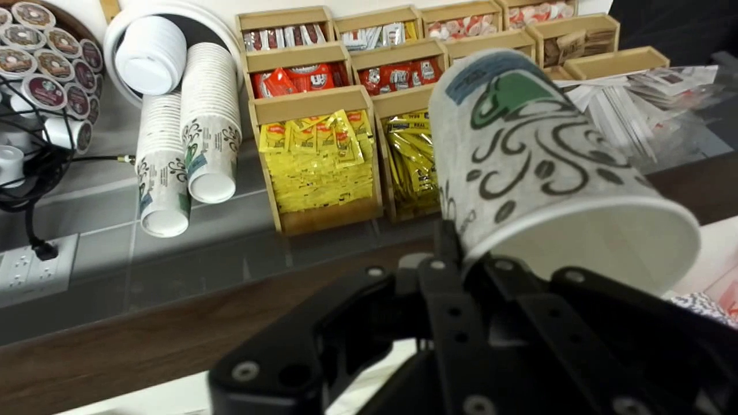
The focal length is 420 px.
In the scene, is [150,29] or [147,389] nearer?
[147,389]

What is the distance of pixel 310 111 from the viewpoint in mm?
582

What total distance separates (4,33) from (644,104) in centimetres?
88.4

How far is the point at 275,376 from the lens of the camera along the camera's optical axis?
0.281 feet

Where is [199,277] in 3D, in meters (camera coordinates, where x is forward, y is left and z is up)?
(0.677, 0.275, -0.110)

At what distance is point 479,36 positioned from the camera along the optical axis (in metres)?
0.778

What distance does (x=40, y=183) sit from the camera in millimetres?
656

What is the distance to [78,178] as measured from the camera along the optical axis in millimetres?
793

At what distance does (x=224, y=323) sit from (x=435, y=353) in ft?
0.763

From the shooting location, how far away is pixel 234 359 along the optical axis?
89mm

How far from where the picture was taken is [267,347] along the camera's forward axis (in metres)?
0.092

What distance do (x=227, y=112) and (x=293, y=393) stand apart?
62.4 cm

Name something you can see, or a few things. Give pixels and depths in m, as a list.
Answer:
- cup (519, 155): 0.150 m

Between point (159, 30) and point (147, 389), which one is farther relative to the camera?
point (159, 30)

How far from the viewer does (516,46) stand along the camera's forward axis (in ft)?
2.463

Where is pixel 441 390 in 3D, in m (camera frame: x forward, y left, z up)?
(0.075, -0.012, -0.032)

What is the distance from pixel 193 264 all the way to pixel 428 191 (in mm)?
401

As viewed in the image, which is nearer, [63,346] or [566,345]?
[566,345]
